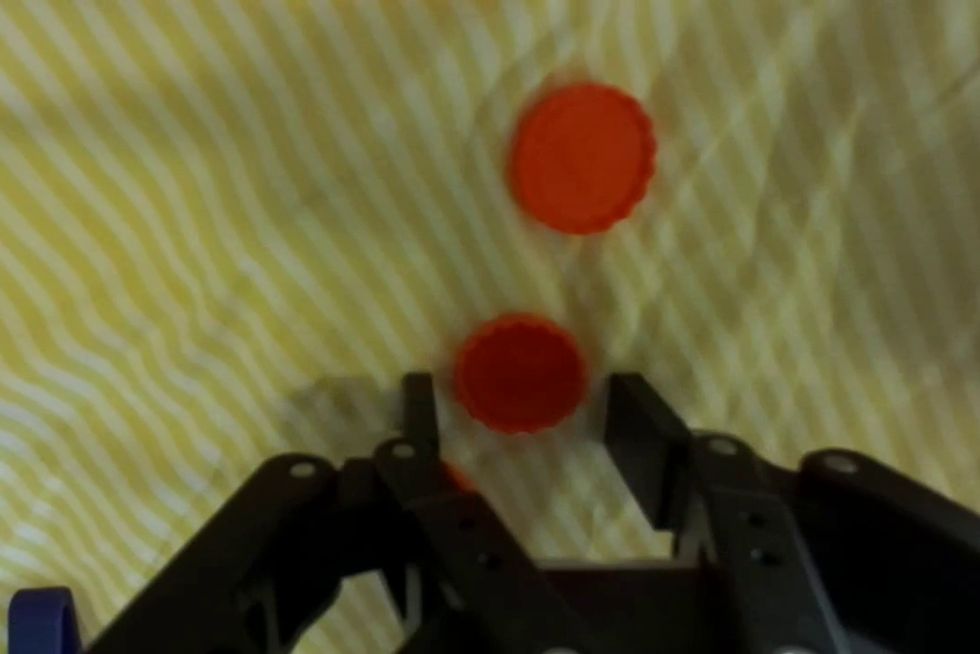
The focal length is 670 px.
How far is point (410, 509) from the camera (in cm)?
10.1
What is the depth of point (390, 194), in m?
0.141
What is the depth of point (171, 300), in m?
0.148
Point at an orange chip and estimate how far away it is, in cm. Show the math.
Position in the image: (519, 372)
Edge pixels: (472, 416), (568, 334)
Apparent span = √((568 − 472)² + (416 − 334)²) = 126 px
Real span ≈ 2.9 cm
Distance from the camera = focal length × real span ÷ apparent span = 670 × 2.9 ÷ 126 = 15.4 cm
